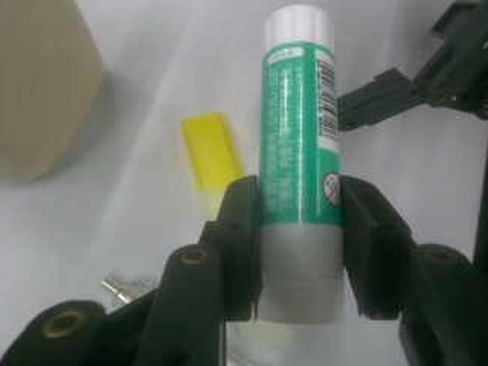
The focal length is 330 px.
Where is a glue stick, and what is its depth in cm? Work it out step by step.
Position in the image: (301, 232)
Endpoints: (261, 163), (337, 163)
Apparent size = 337 − 261 = 76 px
True size ≈ 2.2 cm
Distance = focal length × true size ÷ apparent size = 330 × 2.2 ÷ 76 = 9.6 cm
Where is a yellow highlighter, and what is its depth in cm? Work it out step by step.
Position in the image: (206, 139)
Endpoints: (192, 171), (235, 158)
Apparent size = √((235 − 192)² + (171 − 158)²) = 45 px
True size ≈ 2.2 cm
Distance = focal length × true size ÷ apparent size = 330 × 2.2 ÷ 45 = 16.1 cm
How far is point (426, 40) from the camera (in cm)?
23.4
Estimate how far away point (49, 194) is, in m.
0.162
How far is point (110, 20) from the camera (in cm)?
19.3
